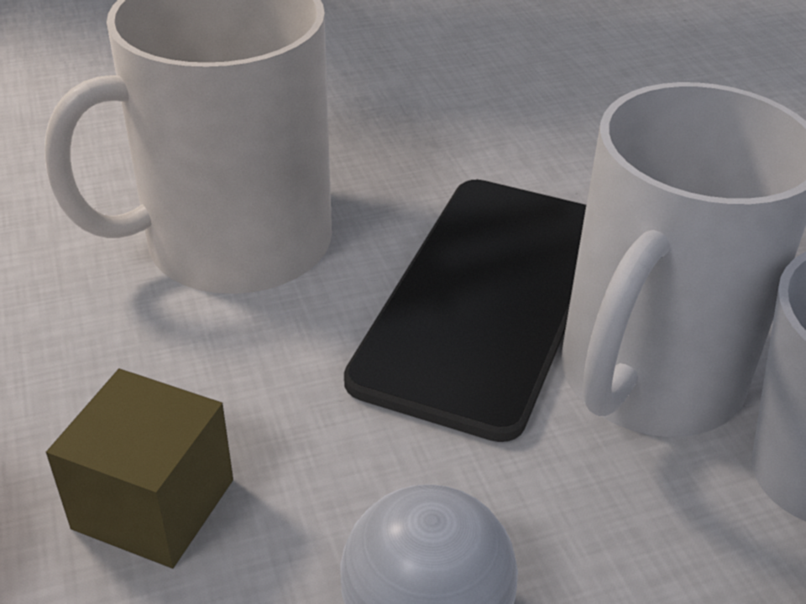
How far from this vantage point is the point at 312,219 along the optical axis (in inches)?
18.10

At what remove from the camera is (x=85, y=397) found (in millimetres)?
413

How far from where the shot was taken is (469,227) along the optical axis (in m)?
0.49

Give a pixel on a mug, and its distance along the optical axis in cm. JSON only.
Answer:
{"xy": [692, 249], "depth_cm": 34.3}

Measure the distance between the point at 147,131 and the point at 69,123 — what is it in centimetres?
3.0

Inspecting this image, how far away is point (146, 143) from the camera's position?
42.1cm

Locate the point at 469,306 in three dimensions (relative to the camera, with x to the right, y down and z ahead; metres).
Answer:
(0.029, 0.002, 0.445)

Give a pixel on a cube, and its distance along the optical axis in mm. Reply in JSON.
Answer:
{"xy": [143, 466], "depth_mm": 334}

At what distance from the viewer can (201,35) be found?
18.35 inches

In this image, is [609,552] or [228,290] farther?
[228,290]

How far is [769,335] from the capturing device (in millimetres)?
448

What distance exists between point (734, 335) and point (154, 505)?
0.21 meters

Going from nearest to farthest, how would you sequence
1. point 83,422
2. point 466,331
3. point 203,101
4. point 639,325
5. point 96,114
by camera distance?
point 83,422, point 639,325, point 203,101, point 466,331, point 96,114

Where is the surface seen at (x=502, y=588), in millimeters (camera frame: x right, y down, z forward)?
(29, 84, 306)

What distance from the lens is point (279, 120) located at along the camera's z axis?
41.3 cm

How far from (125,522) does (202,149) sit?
14.9cm

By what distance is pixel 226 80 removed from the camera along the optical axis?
391mm

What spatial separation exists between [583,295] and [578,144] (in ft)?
0.61

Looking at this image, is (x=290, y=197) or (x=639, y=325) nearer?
(x=639, y=325)
